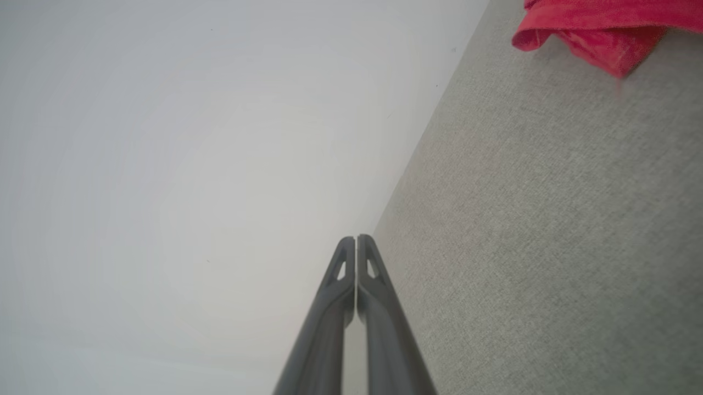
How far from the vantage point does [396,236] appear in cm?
37.0

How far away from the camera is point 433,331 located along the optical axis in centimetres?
23.6

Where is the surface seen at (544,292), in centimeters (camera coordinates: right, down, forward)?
(11.4, 5.6, 15.5)

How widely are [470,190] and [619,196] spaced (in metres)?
0.113

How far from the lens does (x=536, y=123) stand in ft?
0.631

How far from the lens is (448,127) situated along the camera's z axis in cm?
32.0

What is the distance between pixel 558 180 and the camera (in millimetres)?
164

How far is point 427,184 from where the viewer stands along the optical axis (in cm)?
32.8

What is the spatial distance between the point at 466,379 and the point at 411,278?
11.4 centimetres

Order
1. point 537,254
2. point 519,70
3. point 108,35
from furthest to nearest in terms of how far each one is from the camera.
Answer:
point 108,35 → point 519,70 → point 537,254

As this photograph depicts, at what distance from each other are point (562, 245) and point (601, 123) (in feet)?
0.239

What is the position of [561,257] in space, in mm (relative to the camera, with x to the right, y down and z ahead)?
(121, 35, 151)

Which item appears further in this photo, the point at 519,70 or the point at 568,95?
the point at 519,70

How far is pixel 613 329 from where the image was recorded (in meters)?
0.121

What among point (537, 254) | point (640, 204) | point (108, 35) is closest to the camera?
point (640, 204)

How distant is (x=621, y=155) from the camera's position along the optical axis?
5.29 inches

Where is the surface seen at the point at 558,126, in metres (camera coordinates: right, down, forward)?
(0.137, -0.046, 0.174)

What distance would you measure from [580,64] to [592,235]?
11.4 centimetres

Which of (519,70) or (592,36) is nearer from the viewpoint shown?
(592,36)

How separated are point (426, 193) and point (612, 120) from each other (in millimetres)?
191

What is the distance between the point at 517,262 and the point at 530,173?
0.205 ft

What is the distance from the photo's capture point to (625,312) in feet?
0.387
